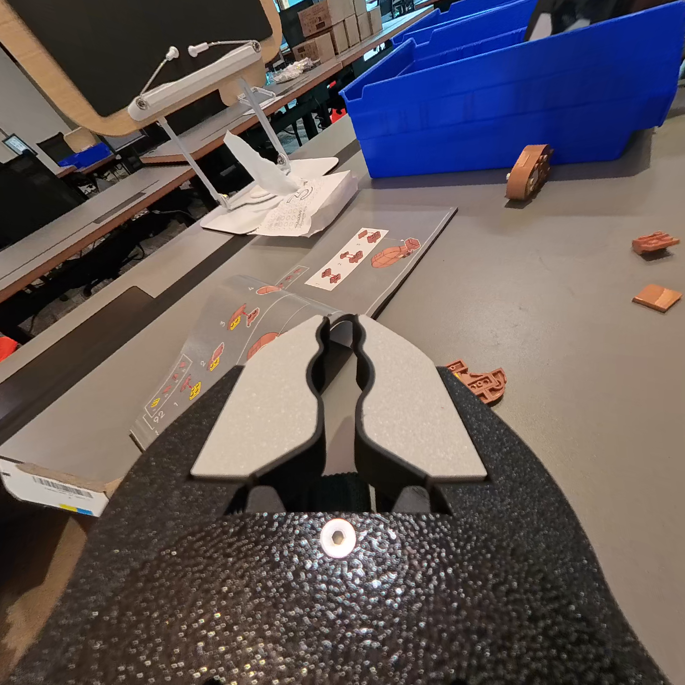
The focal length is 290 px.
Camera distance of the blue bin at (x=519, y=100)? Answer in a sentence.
The distance between the lens and the blue bin at (x=519, y=100) is 262 millimeters.
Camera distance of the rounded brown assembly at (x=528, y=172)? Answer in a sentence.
The distance between the lens and the rounded brown assembly at (x=528, y=172) is 249 millimeters.
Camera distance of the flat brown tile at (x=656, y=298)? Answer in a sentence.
The distance between the lens and the flat brown tile at (x=656, y=298) is 172 millimeters.
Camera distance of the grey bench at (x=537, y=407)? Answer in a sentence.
The distance between the lens and the grey bench at (x=537, y=407) is 157 millimeters.
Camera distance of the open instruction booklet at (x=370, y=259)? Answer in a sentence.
The distance between the lens and the open instruction booklet at (x=370, y=259) is 282 millimeters.
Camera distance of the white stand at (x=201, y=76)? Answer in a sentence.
The distance between the lens and the white stand at (x=201, y=76) is 388 millimeters.
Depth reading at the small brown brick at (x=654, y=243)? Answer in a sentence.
Relative to the camera, the small brown brick at (x=654, y=243) sits at a depth of 189 millimeters.
